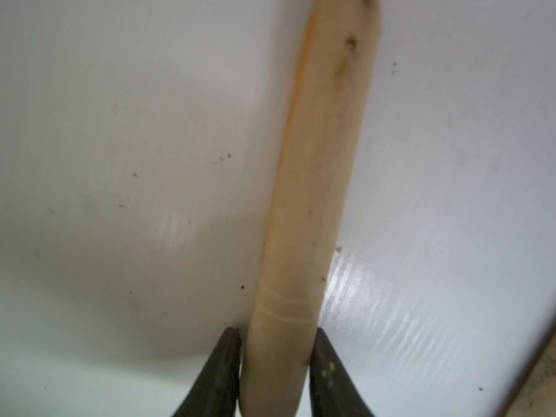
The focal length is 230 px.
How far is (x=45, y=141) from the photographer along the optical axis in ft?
0.240

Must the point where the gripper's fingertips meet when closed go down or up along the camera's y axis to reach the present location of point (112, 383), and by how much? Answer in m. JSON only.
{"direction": "down", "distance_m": 0.019}

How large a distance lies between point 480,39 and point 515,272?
0.090 m

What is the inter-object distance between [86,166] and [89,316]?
55 millimetres

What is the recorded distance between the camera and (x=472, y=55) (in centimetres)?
8.0

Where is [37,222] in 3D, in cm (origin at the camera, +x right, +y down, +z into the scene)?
(-8.3, 0.5, 7.9)

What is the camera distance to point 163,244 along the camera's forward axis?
0.282ft

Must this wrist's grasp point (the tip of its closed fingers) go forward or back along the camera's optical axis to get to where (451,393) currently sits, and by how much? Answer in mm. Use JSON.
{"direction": "forward", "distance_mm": 21}

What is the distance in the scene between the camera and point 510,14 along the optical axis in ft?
0.255

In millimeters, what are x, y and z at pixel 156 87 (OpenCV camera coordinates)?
(-38, -36, 73)

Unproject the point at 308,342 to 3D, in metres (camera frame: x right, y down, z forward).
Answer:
(0.010, 0.043, 0.081)

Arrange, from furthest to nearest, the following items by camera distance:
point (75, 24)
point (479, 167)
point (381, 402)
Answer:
point (381, 402)
point (479, 167)
point (75, 24)

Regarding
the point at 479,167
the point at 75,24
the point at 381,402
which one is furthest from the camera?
the point at 381,402

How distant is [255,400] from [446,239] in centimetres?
9.3

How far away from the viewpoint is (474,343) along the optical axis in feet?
0.361

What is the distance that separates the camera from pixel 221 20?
0.070 m

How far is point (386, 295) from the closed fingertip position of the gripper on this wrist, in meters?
0.050

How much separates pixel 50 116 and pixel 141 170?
30mm

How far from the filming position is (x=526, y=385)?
0.113m

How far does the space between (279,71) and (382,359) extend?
12.2cm

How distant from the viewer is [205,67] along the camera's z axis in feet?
0.240

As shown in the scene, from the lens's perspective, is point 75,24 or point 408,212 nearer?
point 75,24

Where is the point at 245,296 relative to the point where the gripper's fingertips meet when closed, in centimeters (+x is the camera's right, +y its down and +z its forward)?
(-1.2, -1.6, 0.0)

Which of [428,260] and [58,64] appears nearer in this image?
[58,64]

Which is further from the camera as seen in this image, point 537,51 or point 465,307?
point 465,307

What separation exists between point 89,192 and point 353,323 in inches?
4.46

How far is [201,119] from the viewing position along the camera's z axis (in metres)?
0.076
